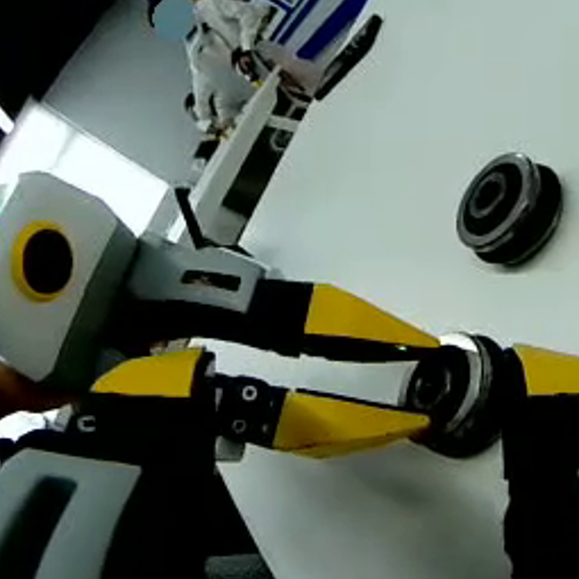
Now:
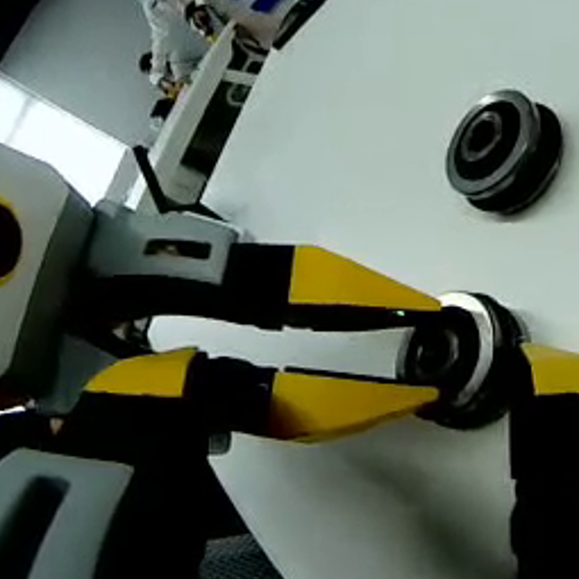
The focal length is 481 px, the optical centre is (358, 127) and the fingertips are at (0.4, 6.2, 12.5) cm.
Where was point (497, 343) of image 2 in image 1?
[486, 379]
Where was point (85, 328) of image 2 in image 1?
[122, 343]
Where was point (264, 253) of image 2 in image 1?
[287, 288]
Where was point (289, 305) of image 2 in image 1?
[305, 334]
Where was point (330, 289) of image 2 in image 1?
[342, 323]
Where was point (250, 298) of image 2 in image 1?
[271, 326]
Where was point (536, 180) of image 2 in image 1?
[537, 235]
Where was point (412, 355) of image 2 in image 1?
[412, 386]
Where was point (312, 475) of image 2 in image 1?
[319, 493]
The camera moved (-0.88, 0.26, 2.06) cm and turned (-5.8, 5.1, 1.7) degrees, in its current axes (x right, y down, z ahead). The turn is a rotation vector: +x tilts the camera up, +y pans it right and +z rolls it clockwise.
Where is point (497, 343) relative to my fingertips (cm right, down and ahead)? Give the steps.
Same point in image 1: (486, 379)
Lens distortion: large, but it mostly cancels out here
Without the rotation = (486, 379) rotated by (5.8, -5.1, -1.7) degrees = (443, 313)
Shift in x = 443 - 497 = -54 px
Pixels from centre = 443 - 358 = 85 px
Depth = (focal length * move right - pixels from centre * move ahead) / shift = (481 * (-0.88) - 85 * 2.06) / (-54) = (-423.28 - 175.1) / (-54) = -598.38 / (-54) = 11.1 cm
Right of the camera ≈ 3.6 cm
Down from the camera ≈ 5.5 cm
From the fingertips = (right, down, depth) - fingertips = (3.6, 5.5, 11.1) - (0.4, 6.2, 12.5) = (3.2, -0.7, -1.4) cm
Is that point where the fingertips would close? maybe
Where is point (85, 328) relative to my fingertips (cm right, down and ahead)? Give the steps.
Same point in image 1: (122, 343)
Lens distortion: too large to triangulate
Depth by eye ≈ 13.2 cm
Right of the camera ≈ -9.2 cm
Down from the camera ≈ 6.7 cm
From the fingertips = (right, down, depth) - fingertips = (-9.2, 6.7, 13.2) - (0.4, 6.2, 12.5) = (-9.6, 0.5, 0.7) cm
Is that point where the fingertips would close? no
